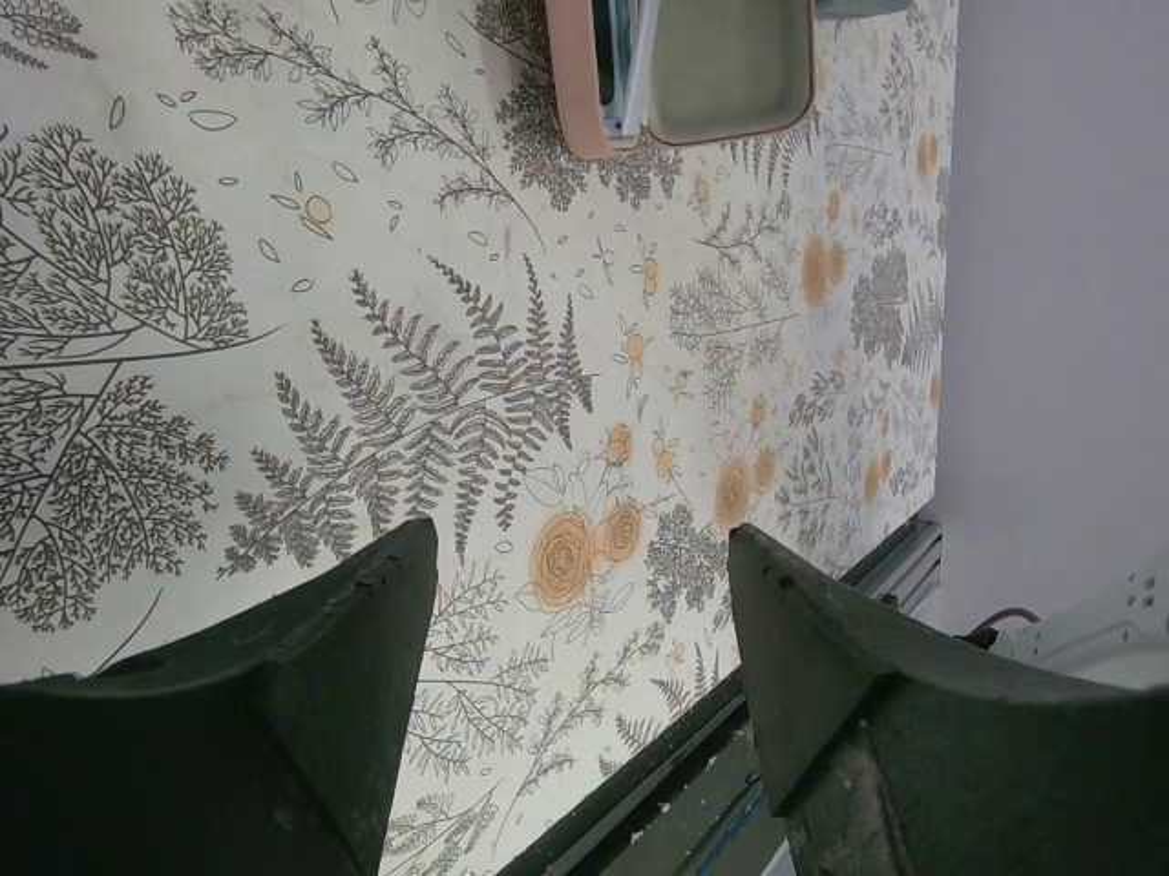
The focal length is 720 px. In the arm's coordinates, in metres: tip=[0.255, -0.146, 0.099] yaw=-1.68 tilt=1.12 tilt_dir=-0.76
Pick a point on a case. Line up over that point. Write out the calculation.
Case: pixel (733, 73)
Where the gripper would land: (336, 495)
Error right in the image ≈ 0.124 m
Error up in the image ≈ 0.146 m
Image right, in the arm's axes = (cos(yaw), sin(yaw)) = (cos(-1.68), sin(-1.68)) = (-0.109, -0.994)
Image up, in the arm's axes = (-sin(yaw), cos(yaw)) = (0.994, -0.109)
Move = error right × image right + error up × image up = 0.124 × (-0.109, -0.994) + 0.146 × (0.994, -0.109) = (0.132, -0.139) m
Target = tip + move = (0.255, -0.146) + (0.132, -0.139) = (0.387, -0.285) m
Distance to move = √(0.132² + (-0.139)²) = 0.192 m
Lined up before moving (within 0.02 m)? 0.192 ≥ 0.02, so no
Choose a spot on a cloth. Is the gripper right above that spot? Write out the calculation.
Cloth: pixel (326, 300)
Where the gripper would land: (336, 495)
Error right in the image ≈ -0.004 m
Error up in the image ≈ 0.055 m
Image right, in the arm's axes = (cos(yaw), sin(yaw)) = (cos(-1.68), sin(-1.68)) = (-0.109, -0.994)
Image up, in the arm's axes = (-sin(yaw), cos(yaw)) = (0.994, -0.109)
Move = error right × image right + error up × image up = -0.004 × (-0.109, -0.994) + 0.055 × (0.994, -0.109) = (0.055, -0.002) m
Target = tip + move = (0.255, -0.146) + (0.055, -0.002) = (0.310, -0.148) m
Distance to move = √(0.055² + (-0.002)²) = 0.055 m
Lined up (within 0.02 m)? 0.055 ≥ 0.02, so no
